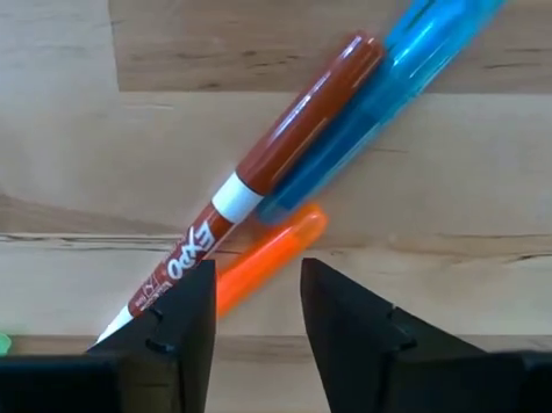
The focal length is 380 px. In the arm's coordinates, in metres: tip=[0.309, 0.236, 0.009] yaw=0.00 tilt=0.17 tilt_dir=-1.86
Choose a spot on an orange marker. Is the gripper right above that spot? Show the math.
Orange marker: pixel (251, 268)
Spot straight below the gripper: (261, 243)
Error right in the image ≈ -0.003 m
Error up in the image ≈ -0.009 m
Image right, in the arm's axes = (cos(yaw), sin(yaw)) = (cos(0.00), sin(0.00)) = (1.000, 0.000)
Image up, in the arm's axes = (-sin(yaw), cos(yaw)) = (0.000, 1.000)
Move = error right × image right + error up × image up = -0.003 × (1.000, 0.000) + (-0.009) × (0.000, 1.000) = (-0.003, -0.009) m
Target = tip + move = (0.309, 0.236) + (-0.003, -0.009) = (0.306, 0.227) m
Length of the move = √((-0.003)² + (-0.009)²) = 0.009 m
Lined up (within 0.02 m)? 0.009 < 0.02, so yes
